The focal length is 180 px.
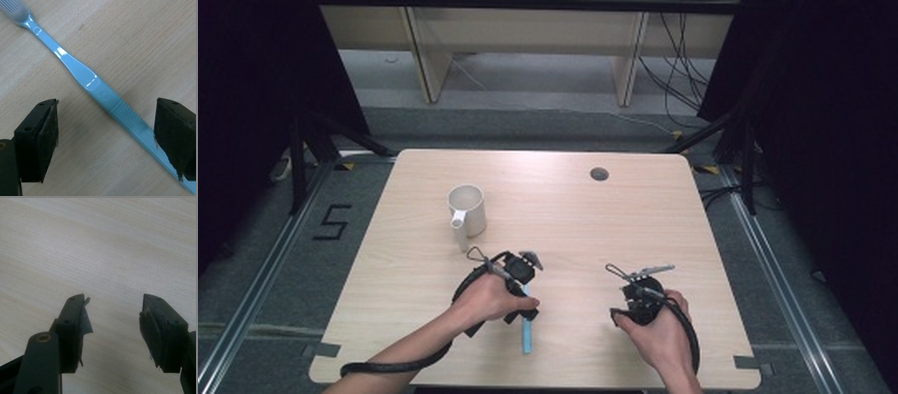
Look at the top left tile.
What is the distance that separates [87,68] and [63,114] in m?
0.034

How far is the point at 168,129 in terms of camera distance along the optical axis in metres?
0.085

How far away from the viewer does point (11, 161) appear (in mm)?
56

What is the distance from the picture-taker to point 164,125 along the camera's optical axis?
88mm

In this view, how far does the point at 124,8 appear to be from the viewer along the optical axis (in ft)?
0.388

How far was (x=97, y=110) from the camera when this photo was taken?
0.119 meters

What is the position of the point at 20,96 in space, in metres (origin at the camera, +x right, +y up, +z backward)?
(-0.050, 0.001, -0.112)

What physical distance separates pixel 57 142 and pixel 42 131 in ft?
0.151

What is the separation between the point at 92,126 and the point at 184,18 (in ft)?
0.324

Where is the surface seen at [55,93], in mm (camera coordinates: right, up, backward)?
(-28, 3, -115)

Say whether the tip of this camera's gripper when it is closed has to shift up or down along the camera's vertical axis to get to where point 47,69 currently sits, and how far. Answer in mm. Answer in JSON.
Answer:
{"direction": "up", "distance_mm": 25}

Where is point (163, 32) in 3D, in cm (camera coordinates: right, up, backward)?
(4.5, 4.5, -12.3)

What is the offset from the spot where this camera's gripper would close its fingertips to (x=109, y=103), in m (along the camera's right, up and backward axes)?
(0.000, 0.003, 0.000)

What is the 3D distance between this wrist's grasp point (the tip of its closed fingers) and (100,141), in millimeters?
25

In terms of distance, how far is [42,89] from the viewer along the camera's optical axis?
0.372ft

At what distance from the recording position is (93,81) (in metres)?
0.110

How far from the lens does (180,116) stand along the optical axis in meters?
0.077

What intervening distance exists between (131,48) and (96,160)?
7.9 cm

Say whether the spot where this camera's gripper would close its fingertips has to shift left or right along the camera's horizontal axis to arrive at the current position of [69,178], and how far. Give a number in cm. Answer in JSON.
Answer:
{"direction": "left", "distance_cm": 2.6}

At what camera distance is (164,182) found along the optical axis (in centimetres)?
12.8

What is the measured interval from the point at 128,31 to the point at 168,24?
2.9 centimetres
